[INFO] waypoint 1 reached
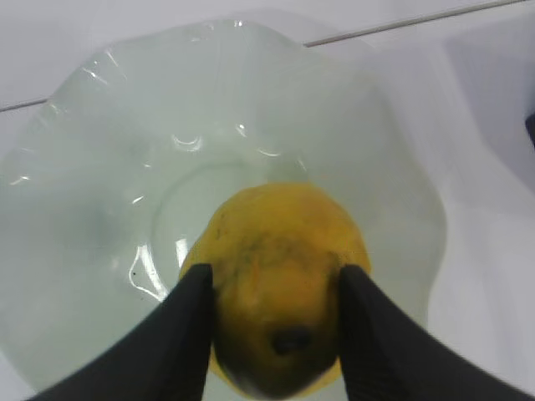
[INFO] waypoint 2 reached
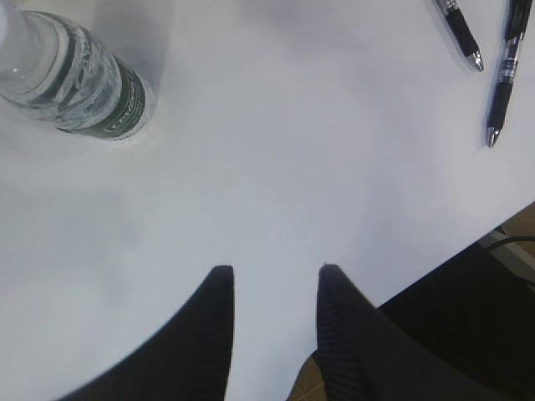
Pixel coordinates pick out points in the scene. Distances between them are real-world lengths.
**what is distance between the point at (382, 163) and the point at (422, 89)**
71 mm

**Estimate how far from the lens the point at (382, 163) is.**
351 mm

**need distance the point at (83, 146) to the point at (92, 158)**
13 mm

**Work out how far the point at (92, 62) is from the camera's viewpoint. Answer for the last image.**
230 mm

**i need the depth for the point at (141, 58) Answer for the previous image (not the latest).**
220 mm

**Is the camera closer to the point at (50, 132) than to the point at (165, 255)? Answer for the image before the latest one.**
Yes

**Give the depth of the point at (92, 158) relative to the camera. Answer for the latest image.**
345 mm

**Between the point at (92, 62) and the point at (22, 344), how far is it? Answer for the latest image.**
258 mm

